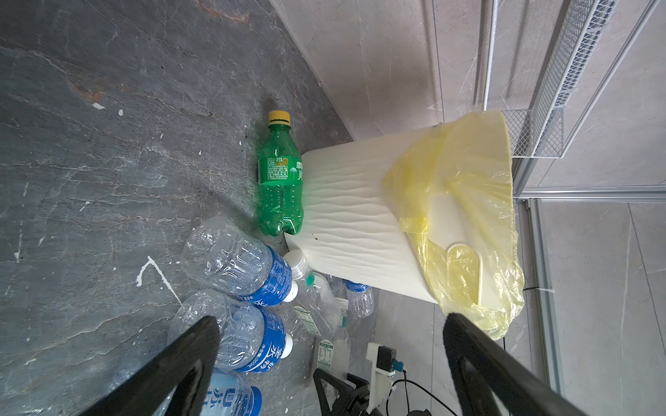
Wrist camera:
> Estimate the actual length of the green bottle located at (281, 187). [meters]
about 0.158 meters
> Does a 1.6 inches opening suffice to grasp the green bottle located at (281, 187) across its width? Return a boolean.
false
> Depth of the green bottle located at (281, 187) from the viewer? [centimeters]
about 30.5 centimeters
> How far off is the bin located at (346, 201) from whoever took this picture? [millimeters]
about 313 millimeters
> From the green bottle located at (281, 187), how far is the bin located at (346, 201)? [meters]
about 0.087 meters
